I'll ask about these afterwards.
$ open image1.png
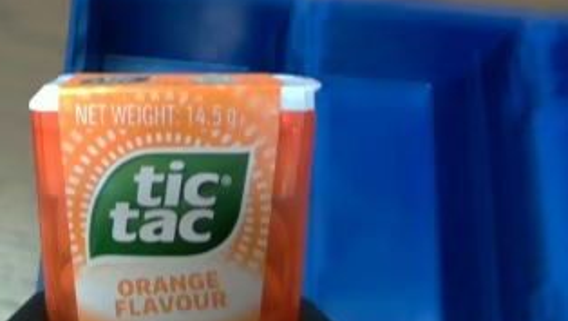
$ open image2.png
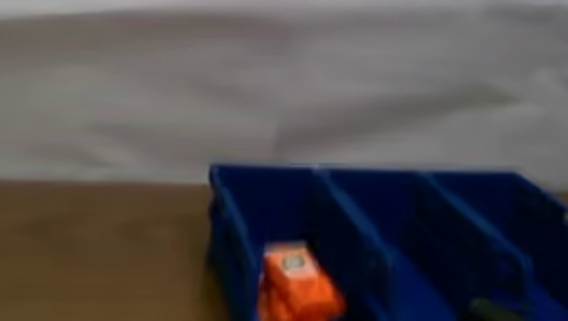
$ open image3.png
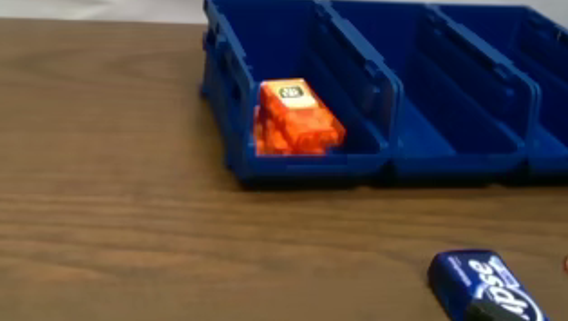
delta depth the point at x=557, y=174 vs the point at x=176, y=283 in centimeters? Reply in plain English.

14.2 cm, approximately.

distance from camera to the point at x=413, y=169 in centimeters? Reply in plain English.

Depth: 42.0 cm.

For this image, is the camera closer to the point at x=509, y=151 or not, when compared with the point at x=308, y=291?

no

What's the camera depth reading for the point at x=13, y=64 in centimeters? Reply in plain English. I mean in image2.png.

54.3 cm from the camera.

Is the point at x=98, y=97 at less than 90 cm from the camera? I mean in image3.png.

yes

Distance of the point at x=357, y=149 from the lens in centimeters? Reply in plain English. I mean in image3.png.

42.7 cm, roughly.

